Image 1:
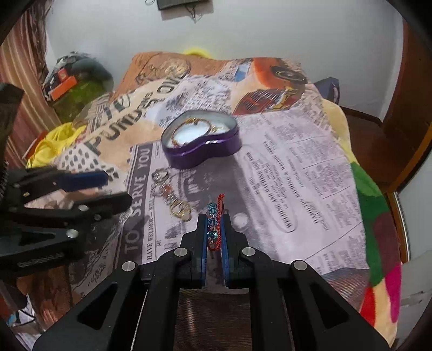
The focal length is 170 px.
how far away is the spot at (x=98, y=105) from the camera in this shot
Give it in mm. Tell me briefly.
About 824 millimeters.
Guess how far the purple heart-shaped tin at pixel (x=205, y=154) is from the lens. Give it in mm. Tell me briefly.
Maybe 202 millimeters.
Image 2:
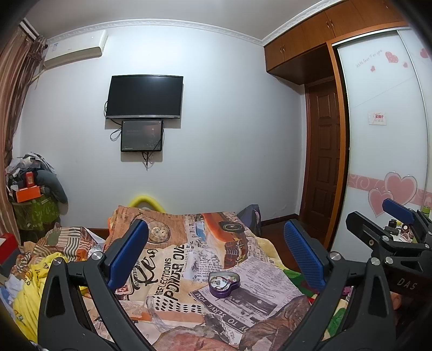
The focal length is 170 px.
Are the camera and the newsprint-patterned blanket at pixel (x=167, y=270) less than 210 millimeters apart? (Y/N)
N
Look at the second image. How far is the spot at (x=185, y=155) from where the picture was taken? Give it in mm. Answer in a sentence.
Its depth is about 1587 millimeters.
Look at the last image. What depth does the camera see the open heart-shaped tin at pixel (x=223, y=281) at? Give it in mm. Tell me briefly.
Maybe 435 millimeters.
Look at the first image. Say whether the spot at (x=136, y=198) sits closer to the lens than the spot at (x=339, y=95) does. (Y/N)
Y
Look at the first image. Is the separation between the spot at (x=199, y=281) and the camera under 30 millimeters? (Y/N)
N
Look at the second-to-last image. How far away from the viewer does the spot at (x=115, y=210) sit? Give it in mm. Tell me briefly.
About 118 millimeters from the camera.
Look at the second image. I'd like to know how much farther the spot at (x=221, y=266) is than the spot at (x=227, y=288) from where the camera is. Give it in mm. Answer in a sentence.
The spot at (x=221, y=266) sits 145 millimeters further back.
